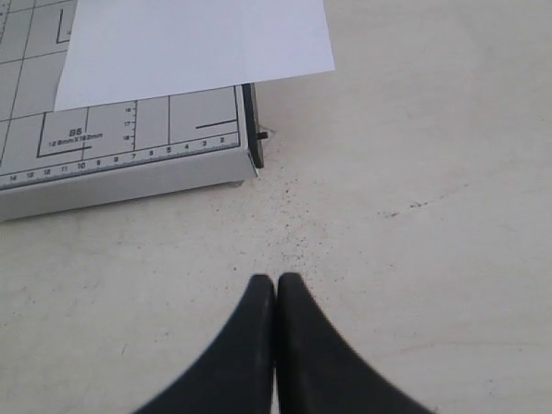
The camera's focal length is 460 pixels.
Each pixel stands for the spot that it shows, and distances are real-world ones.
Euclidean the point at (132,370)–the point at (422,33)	266 mm.
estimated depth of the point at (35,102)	278 mm.
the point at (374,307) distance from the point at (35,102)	231 mm.
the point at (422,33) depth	298 mm.
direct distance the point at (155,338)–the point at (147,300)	21 mm.
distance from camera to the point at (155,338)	242 mm.
